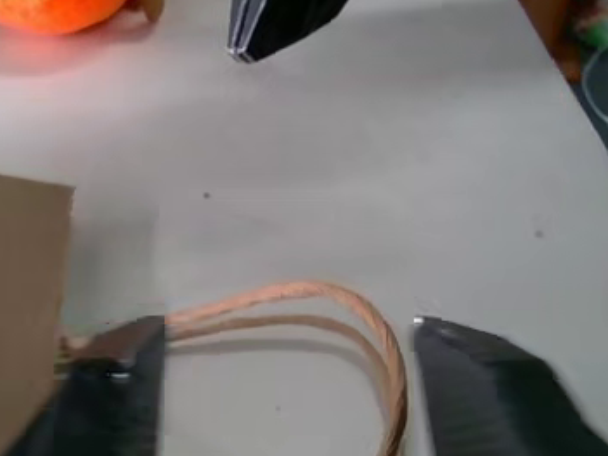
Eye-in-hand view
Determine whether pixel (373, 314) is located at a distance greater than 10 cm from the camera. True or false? True
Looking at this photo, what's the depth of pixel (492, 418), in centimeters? 7.6 cm
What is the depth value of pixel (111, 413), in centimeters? 6.9 cm
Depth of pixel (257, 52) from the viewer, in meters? 0.199 m
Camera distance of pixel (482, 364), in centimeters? 8.2 cm
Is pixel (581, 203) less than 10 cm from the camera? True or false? False
